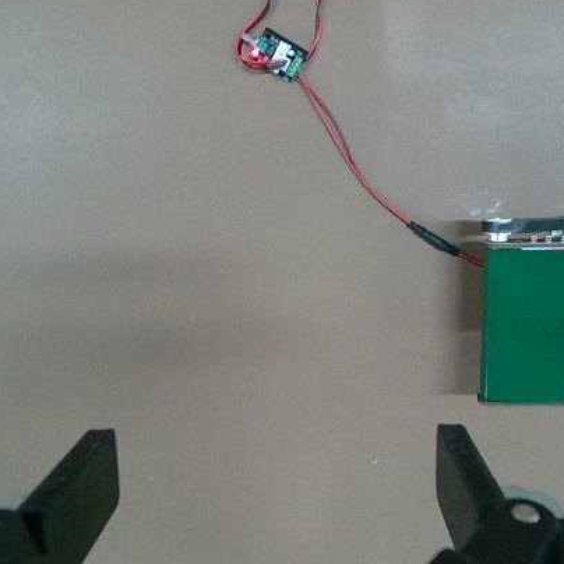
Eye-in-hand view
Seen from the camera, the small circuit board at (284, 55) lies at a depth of 53 cm.
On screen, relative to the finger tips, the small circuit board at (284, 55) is higher.
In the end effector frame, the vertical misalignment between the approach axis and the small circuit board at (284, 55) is 21 cm up.
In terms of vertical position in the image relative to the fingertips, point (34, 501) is further down.
